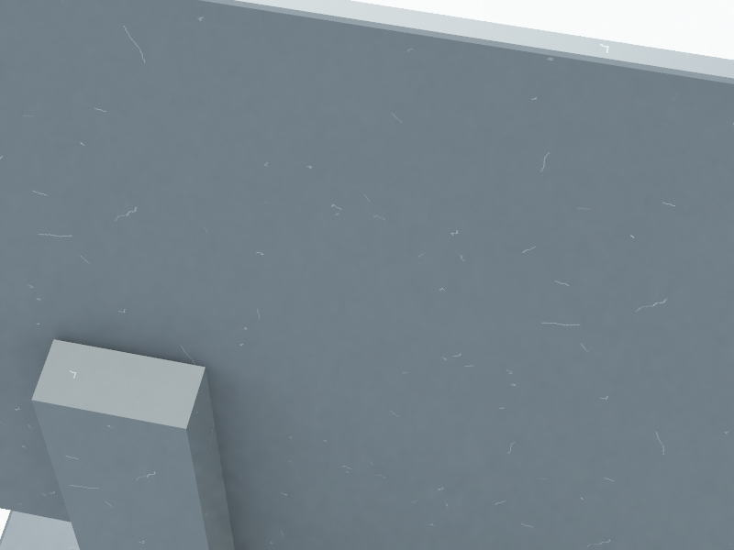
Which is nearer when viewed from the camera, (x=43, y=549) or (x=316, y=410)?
(x=316, y=410)

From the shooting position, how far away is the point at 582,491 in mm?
653

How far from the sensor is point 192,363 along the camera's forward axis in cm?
63.7

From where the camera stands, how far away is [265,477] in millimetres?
697

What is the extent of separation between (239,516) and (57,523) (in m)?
0.20

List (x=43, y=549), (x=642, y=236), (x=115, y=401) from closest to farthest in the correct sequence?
(x=642, y=236) → (x=115, y=401) → (x=43, y=549)

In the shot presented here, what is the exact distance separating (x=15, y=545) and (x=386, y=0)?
0.41 metres

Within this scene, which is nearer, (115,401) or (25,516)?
(115,401)

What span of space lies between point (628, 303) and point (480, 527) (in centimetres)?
17.2

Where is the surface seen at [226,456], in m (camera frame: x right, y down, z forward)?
(-0.053, 0.068, 0.690)

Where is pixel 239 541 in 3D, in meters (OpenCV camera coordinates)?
(-0.052, 0.109, 0.751)

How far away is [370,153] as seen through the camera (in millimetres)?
516

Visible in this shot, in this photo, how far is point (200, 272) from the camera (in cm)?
58.7

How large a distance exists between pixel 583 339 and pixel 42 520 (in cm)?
41.3

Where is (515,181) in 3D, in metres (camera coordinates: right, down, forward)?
(0.041, -0.026, 0.512)

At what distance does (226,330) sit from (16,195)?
8.6 centimetres

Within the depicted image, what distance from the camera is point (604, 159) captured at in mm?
495

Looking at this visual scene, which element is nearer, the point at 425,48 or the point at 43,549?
the point at 425,48

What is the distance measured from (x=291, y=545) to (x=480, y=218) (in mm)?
257

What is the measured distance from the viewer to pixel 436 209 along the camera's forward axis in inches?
20.90

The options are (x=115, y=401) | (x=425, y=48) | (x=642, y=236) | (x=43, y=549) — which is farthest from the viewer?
(x=43, y=549)

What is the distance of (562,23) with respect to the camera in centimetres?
231.5

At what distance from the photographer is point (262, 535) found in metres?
0.74
